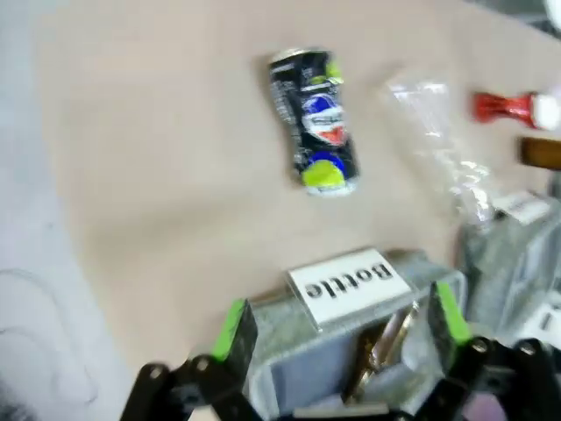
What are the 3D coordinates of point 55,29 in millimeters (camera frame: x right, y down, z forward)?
(-209, -173, 204)

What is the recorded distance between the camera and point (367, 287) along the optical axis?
0.312 meters

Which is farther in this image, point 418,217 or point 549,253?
point 549,253

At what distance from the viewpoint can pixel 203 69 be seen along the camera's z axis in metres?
0.266

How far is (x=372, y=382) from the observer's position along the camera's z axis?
1.390ft

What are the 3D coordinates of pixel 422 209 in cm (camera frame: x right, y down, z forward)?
(18.8, -0.8, 39.4)

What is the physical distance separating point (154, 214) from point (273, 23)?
220 millimetres

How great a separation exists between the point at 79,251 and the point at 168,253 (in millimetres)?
90

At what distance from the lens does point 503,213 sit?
16.89 inches

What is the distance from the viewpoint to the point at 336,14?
0.977 ft

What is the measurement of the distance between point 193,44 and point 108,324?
29.0cm

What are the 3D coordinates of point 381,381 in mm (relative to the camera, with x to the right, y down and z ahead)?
(157, 258, 429)

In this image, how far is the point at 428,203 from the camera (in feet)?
1.298

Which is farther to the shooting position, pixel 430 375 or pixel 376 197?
pixel 430 375

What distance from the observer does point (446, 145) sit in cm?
38.9

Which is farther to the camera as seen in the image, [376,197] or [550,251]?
[550,251]

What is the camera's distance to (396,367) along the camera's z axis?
44.0 centimetres

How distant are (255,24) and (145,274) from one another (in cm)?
26.7

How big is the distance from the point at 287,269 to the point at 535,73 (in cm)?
64.7

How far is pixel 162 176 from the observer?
0.275 metres

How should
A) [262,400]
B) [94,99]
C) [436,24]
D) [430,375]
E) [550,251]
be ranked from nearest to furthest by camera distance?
[94,99] → [262,400] → [436,24] → [430,375] → [550,251]

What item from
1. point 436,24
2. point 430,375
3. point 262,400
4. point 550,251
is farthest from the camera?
point 550,251

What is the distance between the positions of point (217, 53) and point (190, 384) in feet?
0.896
